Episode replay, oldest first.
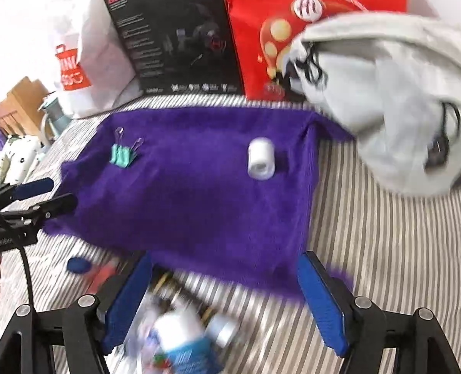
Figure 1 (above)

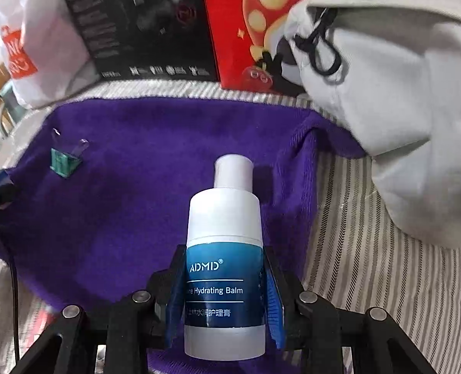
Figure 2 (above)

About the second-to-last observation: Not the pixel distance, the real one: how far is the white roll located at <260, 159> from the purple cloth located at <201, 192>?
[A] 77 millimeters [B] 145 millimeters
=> A
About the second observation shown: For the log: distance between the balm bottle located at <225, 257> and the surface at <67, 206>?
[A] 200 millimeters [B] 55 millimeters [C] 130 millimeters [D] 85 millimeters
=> A
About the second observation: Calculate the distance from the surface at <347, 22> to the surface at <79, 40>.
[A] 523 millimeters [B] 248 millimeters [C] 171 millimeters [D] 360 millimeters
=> D
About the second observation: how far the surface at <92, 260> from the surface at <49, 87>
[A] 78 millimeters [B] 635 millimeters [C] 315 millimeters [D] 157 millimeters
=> C
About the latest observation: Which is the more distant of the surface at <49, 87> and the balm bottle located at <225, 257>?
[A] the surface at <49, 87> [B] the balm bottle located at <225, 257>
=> A
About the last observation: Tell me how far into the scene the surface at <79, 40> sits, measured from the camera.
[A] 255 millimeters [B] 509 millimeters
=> A
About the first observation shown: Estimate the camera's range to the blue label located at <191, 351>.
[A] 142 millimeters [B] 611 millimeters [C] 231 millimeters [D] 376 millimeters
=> A
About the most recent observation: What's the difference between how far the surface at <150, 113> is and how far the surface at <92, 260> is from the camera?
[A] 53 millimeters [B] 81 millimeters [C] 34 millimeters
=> A
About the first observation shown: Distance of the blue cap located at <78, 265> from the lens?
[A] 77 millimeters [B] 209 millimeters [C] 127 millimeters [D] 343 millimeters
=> B
